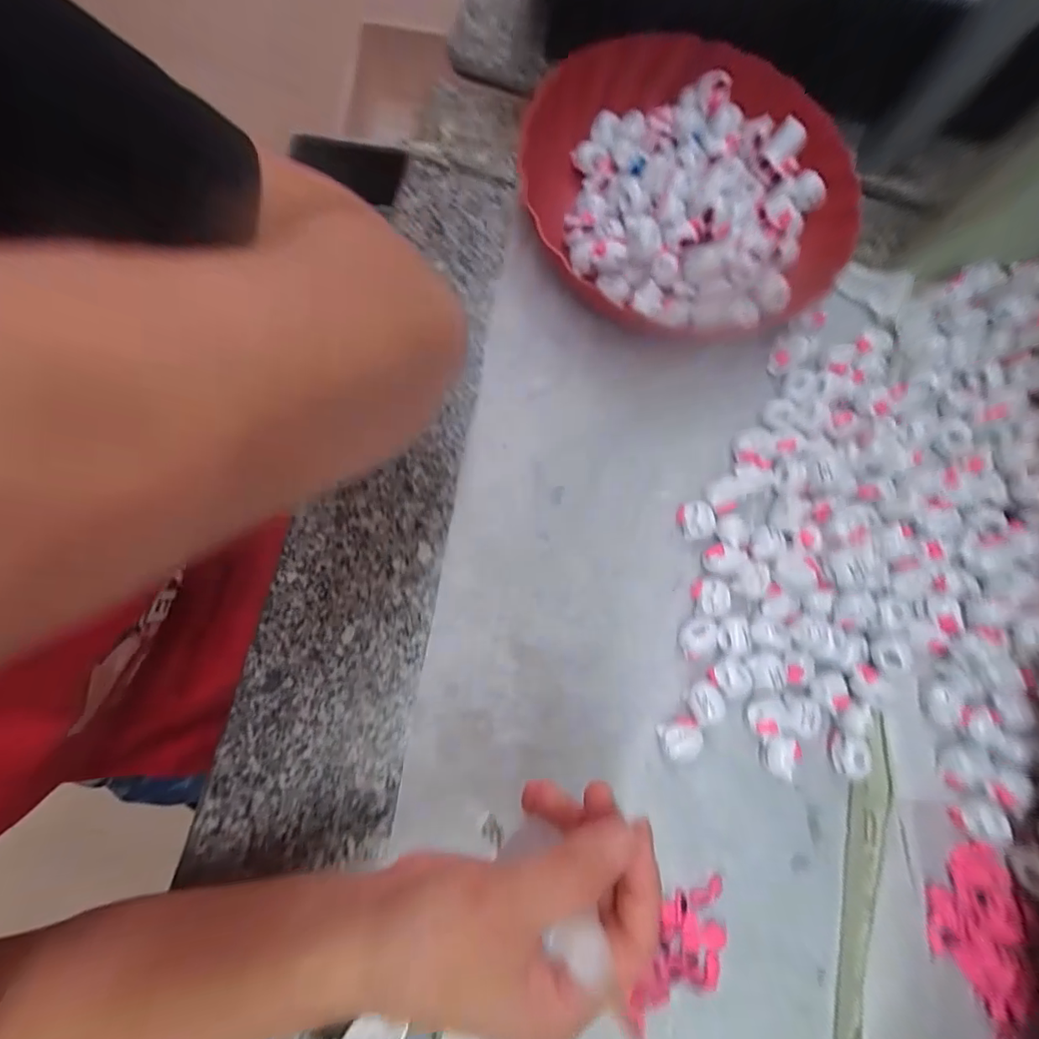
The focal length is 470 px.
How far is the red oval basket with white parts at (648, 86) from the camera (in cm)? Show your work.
Endpoints: (520, 184), (860, 184)
Actual size ~ 25.3 cm
Size in pixels = 860 - 520 = 340 px
Distance = focal length * actual size / size in pixels = 470 * 25.3 / 340 = 35.0 cm
